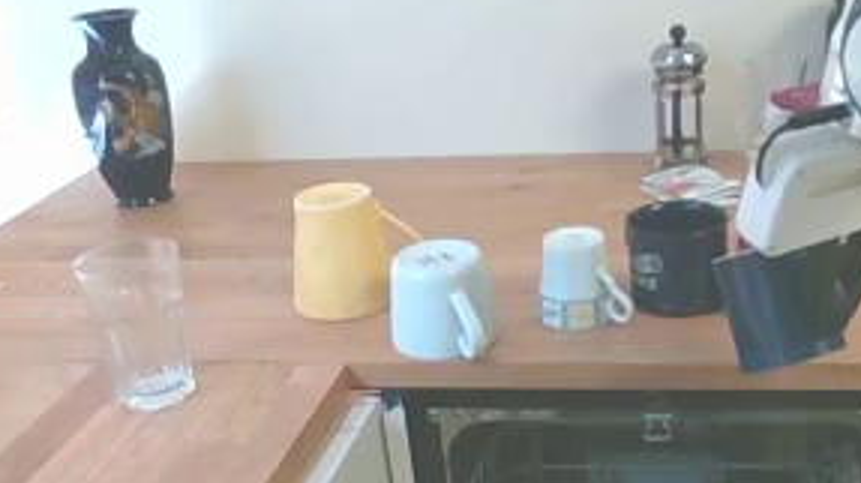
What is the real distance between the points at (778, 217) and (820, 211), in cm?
3.7
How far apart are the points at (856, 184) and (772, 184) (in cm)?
7.0
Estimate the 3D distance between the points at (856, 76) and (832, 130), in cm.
13.9
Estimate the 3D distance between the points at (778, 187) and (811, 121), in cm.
4.7
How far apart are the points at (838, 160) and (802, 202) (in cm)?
3.5
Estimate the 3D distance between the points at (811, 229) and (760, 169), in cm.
6.4
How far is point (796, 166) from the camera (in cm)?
75.7
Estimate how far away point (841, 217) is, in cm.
80.8
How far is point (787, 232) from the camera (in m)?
0.786
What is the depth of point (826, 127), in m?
0.773
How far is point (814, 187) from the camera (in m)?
0.780
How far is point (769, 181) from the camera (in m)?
0.768
